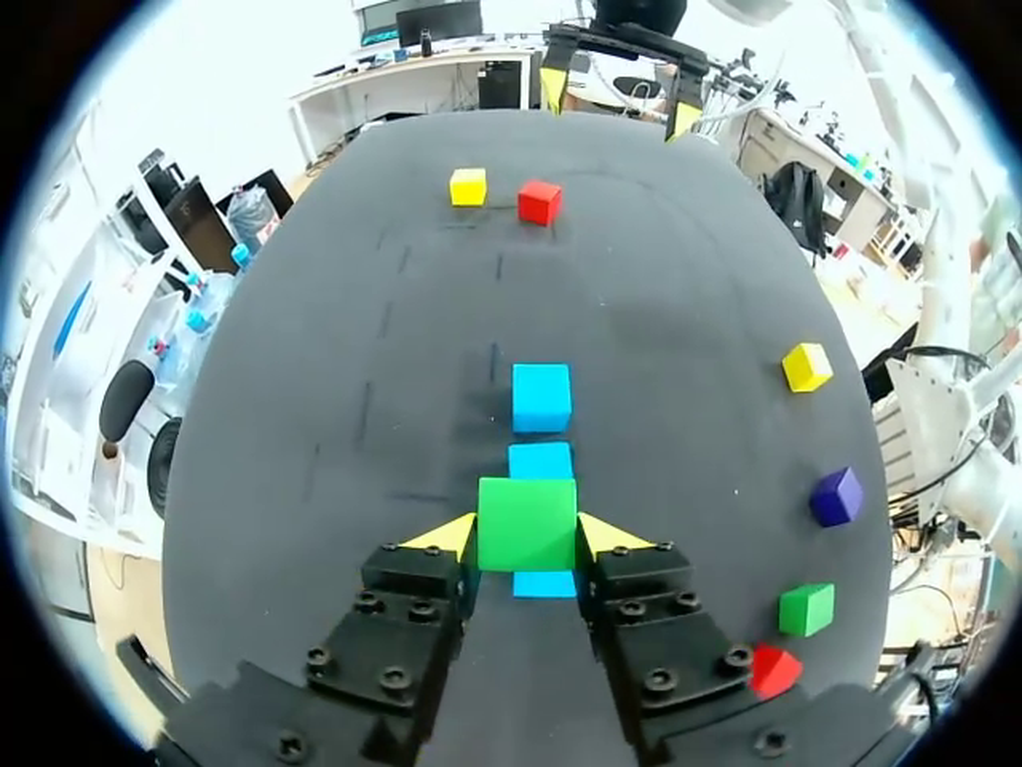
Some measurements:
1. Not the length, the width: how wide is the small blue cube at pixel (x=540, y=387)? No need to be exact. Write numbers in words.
three centimetres
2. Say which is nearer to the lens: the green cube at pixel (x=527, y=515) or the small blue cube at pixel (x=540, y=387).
the green cube
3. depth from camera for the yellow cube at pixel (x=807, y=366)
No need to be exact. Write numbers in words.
nineteen centimetres
